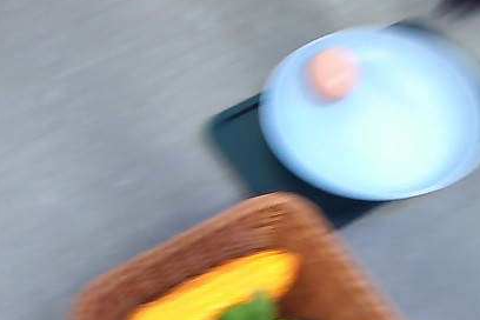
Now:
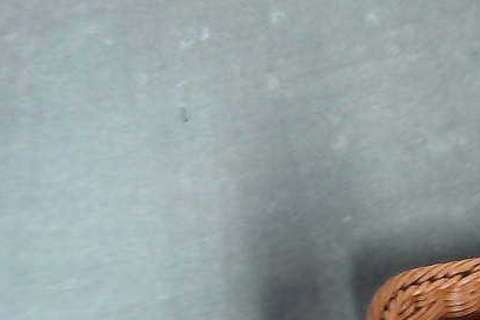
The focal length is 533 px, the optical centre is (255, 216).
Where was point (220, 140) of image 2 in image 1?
out of view
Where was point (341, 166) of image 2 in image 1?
[56, 217]
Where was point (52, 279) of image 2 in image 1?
out of view
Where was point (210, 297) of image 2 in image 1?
out of view
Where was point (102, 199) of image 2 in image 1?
out of view
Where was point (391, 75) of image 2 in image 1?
[81, 136]
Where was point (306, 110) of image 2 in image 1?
[17, 180]
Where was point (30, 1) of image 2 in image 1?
out of view
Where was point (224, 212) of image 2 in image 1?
out of view
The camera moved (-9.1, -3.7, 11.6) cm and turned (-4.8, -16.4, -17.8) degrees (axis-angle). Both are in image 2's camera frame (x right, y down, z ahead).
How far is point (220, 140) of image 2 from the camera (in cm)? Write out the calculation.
Match in image 1: out of view, so can't triangulate
Estimated depth: about 43.9 cm
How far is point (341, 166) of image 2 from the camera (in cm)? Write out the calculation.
Match in image 1: (56, 217)
Lens distortion: small
With the camera's turn undone = (56, 217) rotated by (4.8, 16.4, 17.8) degrees = (229, 139)
Disparity in x = 229 - 341 = -112 px
Pixels from centre = 229 - 255 = -26 px
Depth = (focal length * move right - pixels from centre * move ahead) / disparity = (533 * (-9.1) - (-26) * 11.6) / (-112) = (-4850.3 - (-301.6)) / (-112) = -4548.7 / (-112) = 40.6 cm
